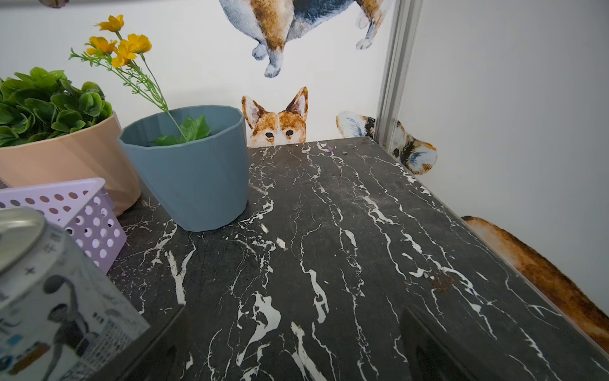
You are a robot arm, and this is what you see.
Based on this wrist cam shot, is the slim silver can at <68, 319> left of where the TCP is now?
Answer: yes
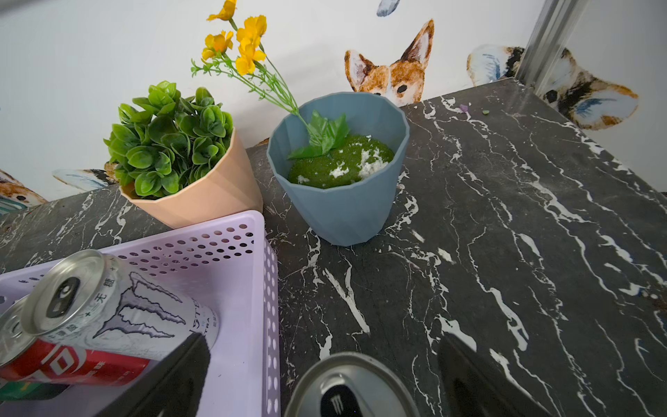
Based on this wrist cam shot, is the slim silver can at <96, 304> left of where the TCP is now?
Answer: yes
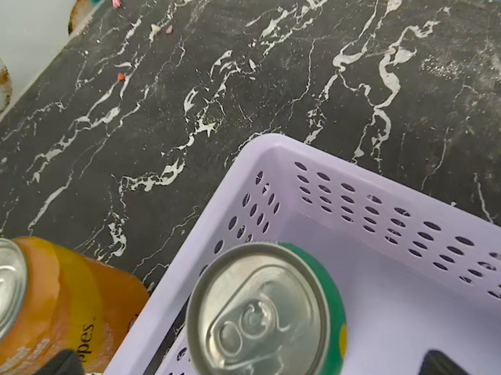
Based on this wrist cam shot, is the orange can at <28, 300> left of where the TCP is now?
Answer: yes
